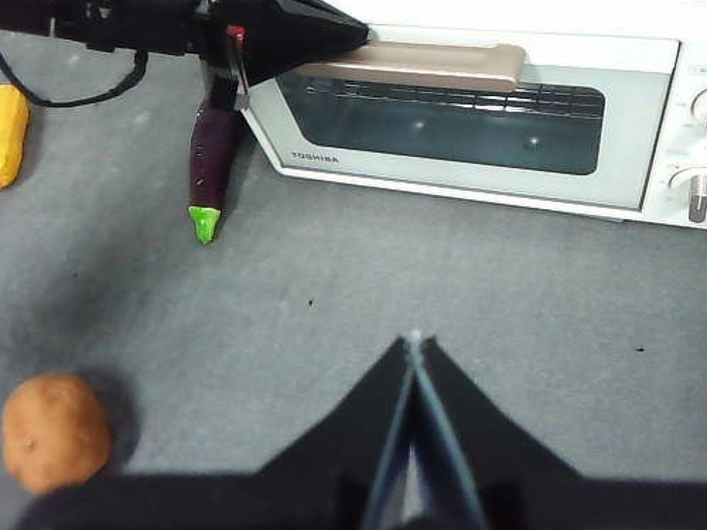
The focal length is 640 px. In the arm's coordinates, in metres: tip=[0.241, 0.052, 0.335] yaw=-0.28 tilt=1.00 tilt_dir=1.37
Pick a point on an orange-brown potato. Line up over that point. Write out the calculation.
Orange-brown potato: at (55, 420)
Going straight down, the gripper lands: below the picture
Error right in the picture: about -0.273 m
Error up in the picture: about 0.095 m
Picture right, in the arm's axes = (cos(yaw), sin(yaw)) = (cos(-0.28), sin(-0.28)) = (0.961, -0.276)
Picture up, in the arm's axes = (-sin(yaw), cos(yaw)) = (0.276, 0.961)
Move = error right * picture right + error up * picture up = -0.273 * (0.961, -0.276) + 0.095 * (0.276, 0.961) = (-0.236, 0.167) m
Goal = tip + move = (0.241, 0.052) + (-0.236, 0.167) = (0.005, 0.219) m
Length of the move = sqrt((-0.236)^2 + 0.167^2) = 0.289 m
Already lined up (within 0.02 m)? 0.289 >= 0.02, so no
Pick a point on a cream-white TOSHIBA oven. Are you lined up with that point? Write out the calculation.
Cream-white TOSHIBA oven: at (598, 54)
Going straight down, the gripper lands: below the picture
Error right in the picture: about 0.083 m
Error up in the picture: about 0.233 m
Picture right, in the arm's axes = (cos(yaw), sin(yaw)) = (cos(-0.28), sin(-0.28)) = (0.961, -0.276)
Picture up, in the arm's axes = (-sin(yaw), cos(yaw)) = (0.276, 0.961)
Move = error right * picture right + error up * picture up = 0.083 * (0.961, -0.276) + 0.233 * (0.276, 0.961) = (0.144, 0.201) m
Goal = tip + move = (0.241, 0.052) + (0.144, 0.201) = (0.385, 0.253) m
Length of the move = sqrt(0.144^2 + 0.201^2) = 0.247 m
Lined up (within 0.02 m)? 0.247 >= 0.02, so no
